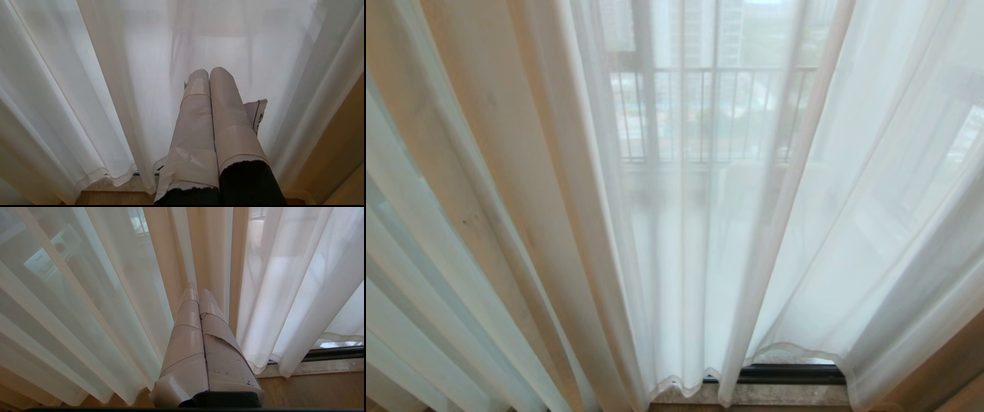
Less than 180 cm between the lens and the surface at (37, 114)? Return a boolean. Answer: True
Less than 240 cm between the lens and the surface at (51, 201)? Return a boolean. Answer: True
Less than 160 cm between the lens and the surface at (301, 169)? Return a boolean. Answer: True
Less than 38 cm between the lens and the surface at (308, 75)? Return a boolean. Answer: False
